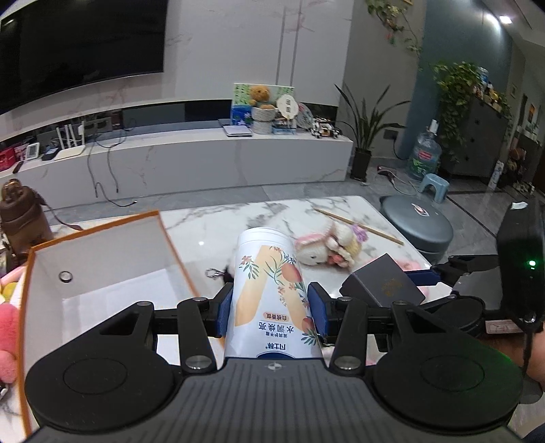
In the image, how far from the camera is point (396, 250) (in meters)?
0.507

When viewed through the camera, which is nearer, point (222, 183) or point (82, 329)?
point (82, 329)

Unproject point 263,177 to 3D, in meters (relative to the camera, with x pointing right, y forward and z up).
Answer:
(-0.062, 1.530, 0.309)

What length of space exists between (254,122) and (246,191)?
1.422 ft

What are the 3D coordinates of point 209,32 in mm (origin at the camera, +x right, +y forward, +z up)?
(-373, 1114, 1124)

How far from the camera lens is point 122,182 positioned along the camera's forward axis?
122.9 centimetres

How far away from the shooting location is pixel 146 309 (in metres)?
0.087

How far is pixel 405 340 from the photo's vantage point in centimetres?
6.2

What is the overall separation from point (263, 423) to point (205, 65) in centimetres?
160.6

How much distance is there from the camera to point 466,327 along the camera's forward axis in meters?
0.122

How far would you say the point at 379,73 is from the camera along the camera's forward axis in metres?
1.568

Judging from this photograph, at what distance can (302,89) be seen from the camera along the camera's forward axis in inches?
59.62

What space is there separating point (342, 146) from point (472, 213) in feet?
4.289

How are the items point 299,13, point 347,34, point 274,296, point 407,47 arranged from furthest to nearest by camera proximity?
point 407,47 → point 347,34 → point 299,13 → point 274,296

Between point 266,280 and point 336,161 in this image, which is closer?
point 266,280

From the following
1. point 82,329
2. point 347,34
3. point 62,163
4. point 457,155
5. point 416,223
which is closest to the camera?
point 82,329

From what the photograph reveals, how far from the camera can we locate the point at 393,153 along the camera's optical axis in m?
2.103

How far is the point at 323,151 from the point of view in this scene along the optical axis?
5.103ft

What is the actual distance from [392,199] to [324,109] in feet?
3.923

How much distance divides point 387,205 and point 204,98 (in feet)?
4.067

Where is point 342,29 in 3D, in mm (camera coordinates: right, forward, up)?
(469, 1297, 1352)

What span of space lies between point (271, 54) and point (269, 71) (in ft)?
0.383

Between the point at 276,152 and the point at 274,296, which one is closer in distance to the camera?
the point at 274,296
